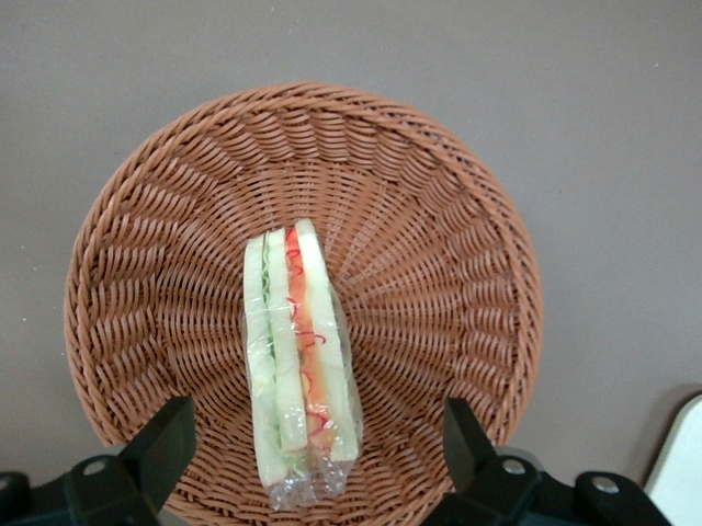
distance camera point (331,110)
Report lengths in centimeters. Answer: Roughly 24.9 cm from the viewpoint.
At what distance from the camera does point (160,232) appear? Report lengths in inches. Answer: Around 11.2 in.
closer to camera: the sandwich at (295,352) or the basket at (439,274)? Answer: It's the sandwich.
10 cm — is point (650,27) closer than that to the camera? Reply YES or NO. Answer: NO.
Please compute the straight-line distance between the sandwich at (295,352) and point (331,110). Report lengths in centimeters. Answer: 14.1 cm
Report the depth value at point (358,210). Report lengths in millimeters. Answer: That's 294 mm.
